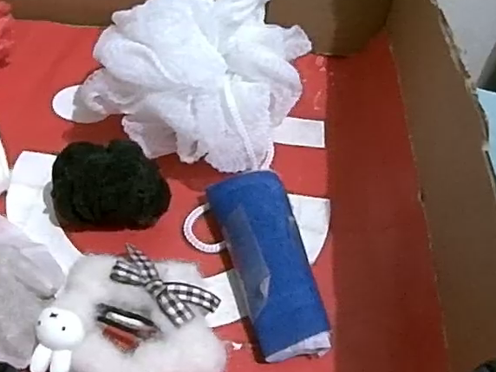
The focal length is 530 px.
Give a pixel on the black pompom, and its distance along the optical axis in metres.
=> (110, 186), 0.185 m
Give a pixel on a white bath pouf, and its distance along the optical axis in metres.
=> (201, 73), 0.196 m
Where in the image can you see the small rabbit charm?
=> (51, 337)
